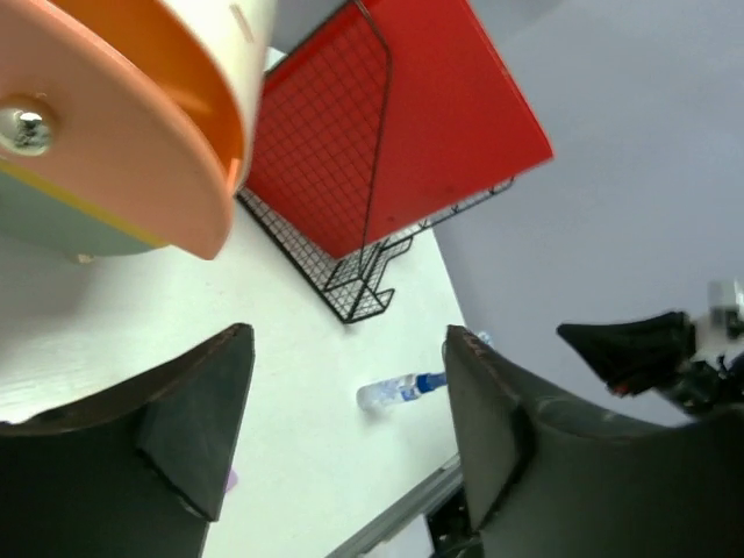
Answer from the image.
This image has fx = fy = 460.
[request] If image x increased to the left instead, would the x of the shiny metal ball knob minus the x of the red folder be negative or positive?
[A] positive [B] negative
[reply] [A] positive
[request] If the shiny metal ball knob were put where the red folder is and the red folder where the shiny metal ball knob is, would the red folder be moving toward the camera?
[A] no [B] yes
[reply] [B] yes
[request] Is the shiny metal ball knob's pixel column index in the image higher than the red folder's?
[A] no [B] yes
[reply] [A] no
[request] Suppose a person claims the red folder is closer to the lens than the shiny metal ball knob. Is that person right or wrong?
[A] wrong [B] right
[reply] [A] wrong
